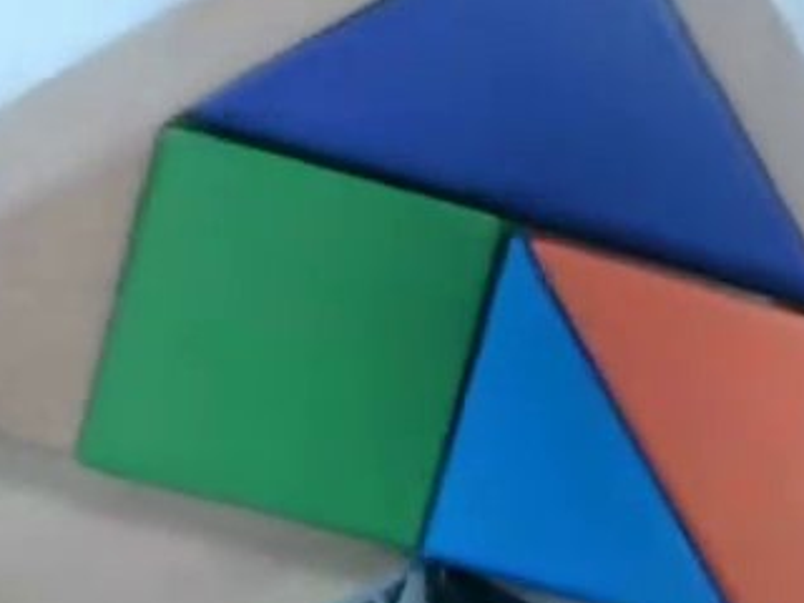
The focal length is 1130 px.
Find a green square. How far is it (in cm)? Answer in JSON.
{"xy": [290, 335], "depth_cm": 12.0}
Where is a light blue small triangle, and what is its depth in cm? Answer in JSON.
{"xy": [546, 463], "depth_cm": 12.0}
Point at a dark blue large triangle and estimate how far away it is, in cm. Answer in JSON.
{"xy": [531, 101], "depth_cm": 12.1}
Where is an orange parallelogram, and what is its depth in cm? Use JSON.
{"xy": [795, 473], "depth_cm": 12.1}
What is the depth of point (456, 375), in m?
0.120
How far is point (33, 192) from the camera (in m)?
0.123
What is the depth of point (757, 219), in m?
0.121
